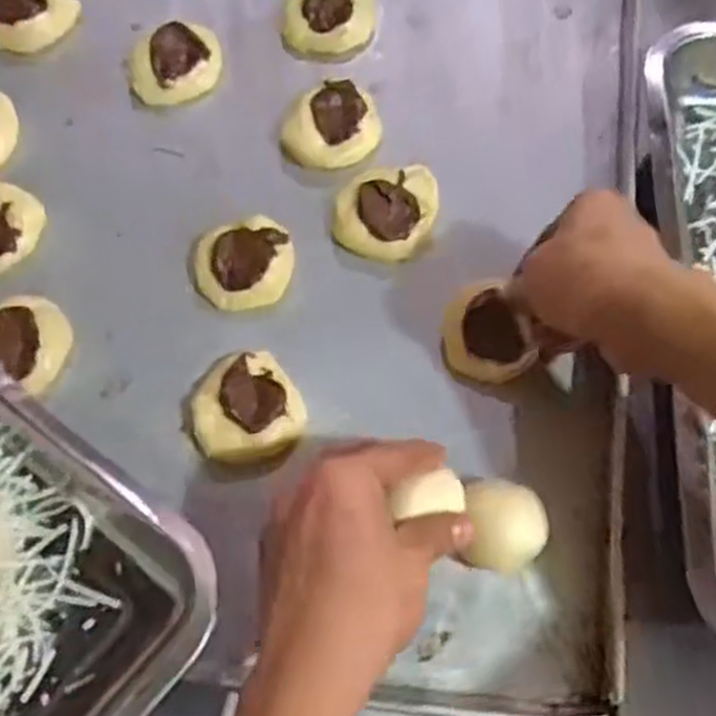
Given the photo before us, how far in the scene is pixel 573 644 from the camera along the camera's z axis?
0.376 m

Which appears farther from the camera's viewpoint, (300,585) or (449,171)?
(449,171)

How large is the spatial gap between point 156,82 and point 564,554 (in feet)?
1.189

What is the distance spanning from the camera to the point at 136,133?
519 millimetres

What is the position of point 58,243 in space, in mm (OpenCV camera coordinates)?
(-168, -64, 485)

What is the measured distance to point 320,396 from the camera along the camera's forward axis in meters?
0.441

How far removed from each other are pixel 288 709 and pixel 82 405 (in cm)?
22.4

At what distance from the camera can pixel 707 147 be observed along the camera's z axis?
47.6cm

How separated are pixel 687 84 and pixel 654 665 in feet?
1.046

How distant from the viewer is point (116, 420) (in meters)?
0.448

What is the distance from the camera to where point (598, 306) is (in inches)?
12.63

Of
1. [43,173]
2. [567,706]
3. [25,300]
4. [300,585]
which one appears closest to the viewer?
[300,585]

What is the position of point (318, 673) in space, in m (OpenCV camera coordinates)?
(-0.014, 0.110, 0.292)

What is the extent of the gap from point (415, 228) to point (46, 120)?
238mm

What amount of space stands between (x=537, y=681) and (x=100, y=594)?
20.1 cm

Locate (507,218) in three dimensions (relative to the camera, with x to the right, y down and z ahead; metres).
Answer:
(0.083, -0.077, 0.463)

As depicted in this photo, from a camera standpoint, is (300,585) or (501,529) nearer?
(300,585)

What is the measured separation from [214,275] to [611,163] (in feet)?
0.765

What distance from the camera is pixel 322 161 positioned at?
1.602ft

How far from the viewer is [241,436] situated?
419mm

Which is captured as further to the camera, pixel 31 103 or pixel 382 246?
pixel 31 103

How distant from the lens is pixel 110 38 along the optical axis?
1.811 feet

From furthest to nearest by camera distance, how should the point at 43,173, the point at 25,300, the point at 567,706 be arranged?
1. the point at 43,173
2. the point at 25,300
3. the point at 567,706
